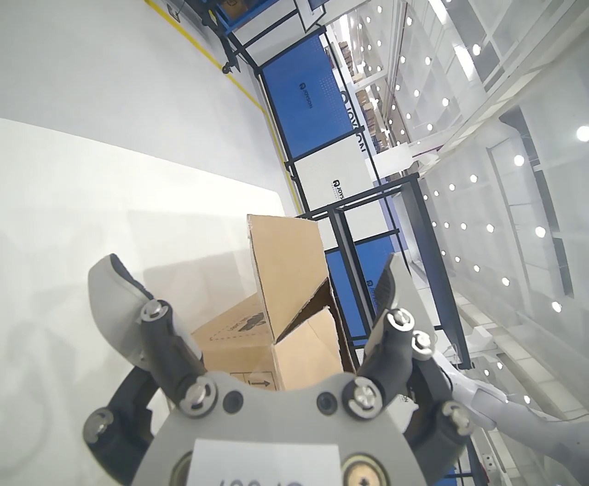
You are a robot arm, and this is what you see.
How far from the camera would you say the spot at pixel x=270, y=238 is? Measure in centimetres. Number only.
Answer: 23.7
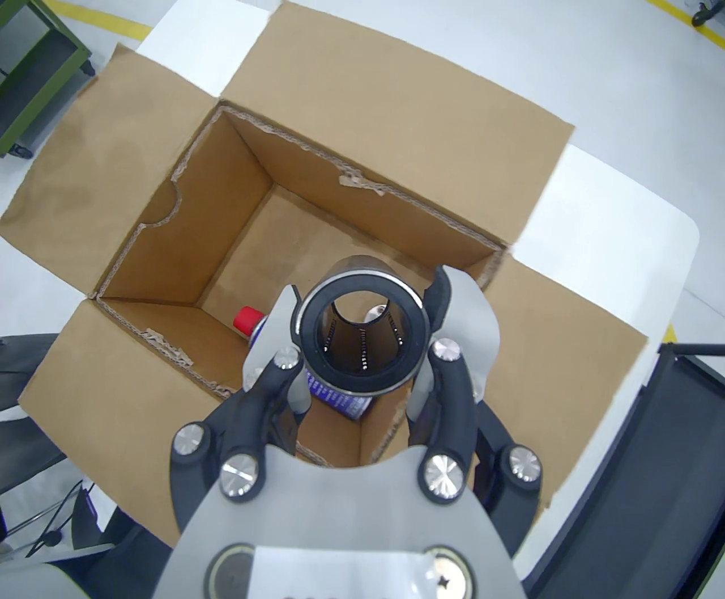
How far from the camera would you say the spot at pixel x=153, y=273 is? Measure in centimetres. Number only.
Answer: 30.0
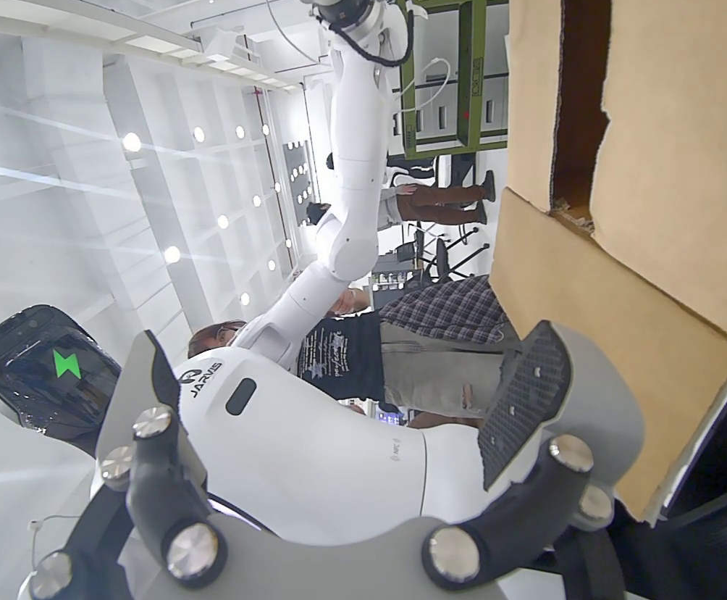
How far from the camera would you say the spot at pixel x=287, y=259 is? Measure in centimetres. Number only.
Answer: 750.8
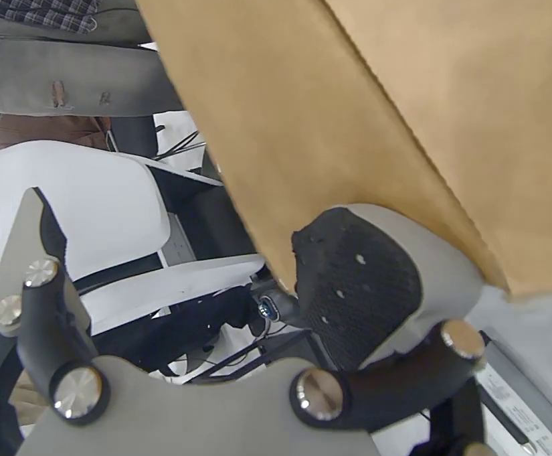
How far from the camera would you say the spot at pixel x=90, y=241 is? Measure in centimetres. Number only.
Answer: 31.5
